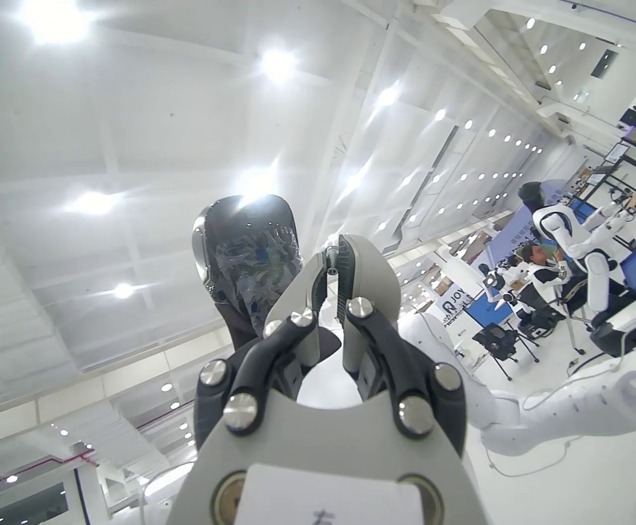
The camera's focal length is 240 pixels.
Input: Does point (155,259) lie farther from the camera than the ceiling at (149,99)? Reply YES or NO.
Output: YES
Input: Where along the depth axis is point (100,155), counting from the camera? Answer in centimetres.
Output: 268.4 centimetres
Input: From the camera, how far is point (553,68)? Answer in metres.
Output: 4.966 metres
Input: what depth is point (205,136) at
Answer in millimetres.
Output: 3183 millimetres
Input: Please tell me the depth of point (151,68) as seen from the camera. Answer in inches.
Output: 98.9 inches
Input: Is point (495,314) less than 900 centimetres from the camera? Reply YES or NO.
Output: YES
